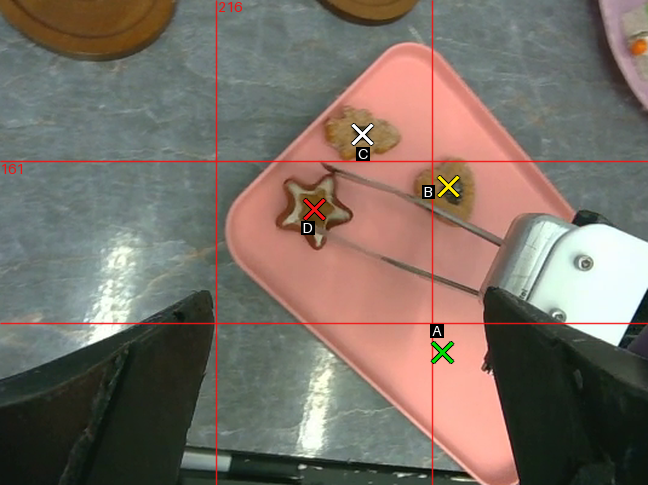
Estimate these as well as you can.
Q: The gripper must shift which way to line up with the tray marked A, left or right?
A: right
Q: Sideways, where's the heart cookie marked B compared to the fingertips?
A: 7.5 centimetres right
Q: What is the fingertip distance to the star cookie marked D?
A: 18.3 centimetres
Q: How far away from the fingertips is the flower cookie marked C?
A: 21.8 centimetres
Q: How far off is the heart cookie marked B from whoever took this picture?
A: 36.1 centimetres
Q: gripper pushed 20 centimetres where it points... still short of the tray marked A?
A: no
